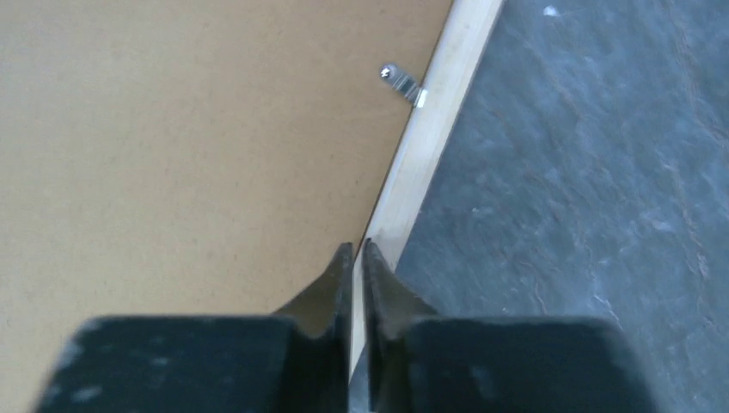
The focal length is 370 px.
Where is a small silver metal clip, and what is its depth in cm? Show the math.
Pixel: (393, 75)
Edge pixels: (382, 66), (424, 100)
Size in pixels = sqrt((424 - 382)^2 + (100 - 66)^2) = 54 px
Physical size ≈ 2.2 cm
Distance = focal length * physical size / size in pixels = 370 * 2.2 / 54 = 15.1 cm
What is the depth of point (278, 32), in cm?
14.8
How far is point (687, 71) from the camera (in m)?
0.18
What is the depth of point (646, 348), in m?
0.21
